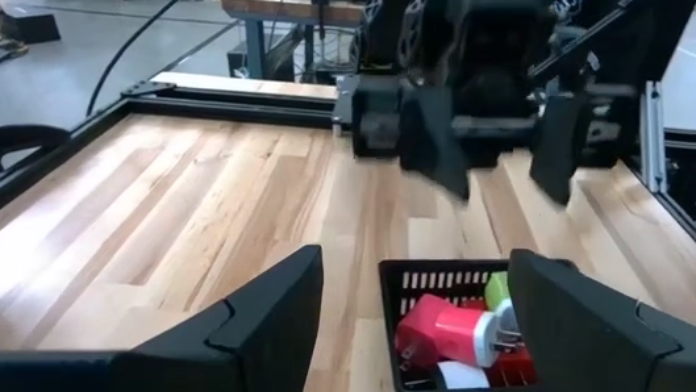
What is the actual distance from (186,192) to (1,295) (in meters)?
0.188

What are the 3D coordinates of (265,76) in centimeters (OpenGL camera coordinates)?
(-35.8, 52.0, -189.6)

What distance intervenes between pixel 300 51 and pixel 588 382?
2.815 meters

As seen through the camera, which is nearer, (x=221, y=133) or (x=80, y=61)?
(x=221, y=133)

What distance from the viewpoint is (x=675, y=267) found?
16.31 inches

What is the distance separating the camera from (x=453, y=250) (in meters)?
0.426

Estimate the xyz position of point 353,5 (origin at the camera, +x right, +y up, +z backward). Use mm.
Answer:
(22, 704, -1583)

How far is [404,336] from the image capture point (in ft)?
0.977

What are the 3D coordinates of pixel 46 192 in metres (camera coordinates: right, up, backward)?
(-0.330, 0.003, -0.490)

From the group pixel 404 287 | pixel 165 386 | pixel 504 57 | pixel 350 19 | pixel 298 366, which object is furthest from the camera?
pixel 350 19

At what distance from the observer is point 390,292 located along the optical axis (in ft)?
1.074

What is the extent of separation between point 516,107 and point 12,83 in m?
3.736

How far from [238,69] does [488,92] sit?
2048 millimetres

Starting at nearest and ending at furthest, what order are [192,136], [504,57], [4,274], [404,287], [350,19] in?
[504,57], [404,287], [4,274], [192,136], [350,19]

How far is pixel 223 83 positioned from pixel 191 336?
2.558ft

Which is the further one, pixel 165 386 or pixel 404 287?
pixel 404 287

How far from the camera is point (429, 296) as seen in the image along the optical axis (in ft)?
1.055

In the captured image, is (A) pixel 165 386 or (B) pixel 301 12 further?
(B) pixel 301 12

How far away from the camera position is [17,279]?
1.244ft

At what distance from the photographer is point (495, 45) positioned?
259 mm

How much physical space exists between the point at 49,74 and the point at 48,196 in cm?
342.8

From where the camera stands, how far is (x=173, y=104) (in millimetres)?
672

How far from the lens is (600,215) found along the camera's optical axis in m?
0.490
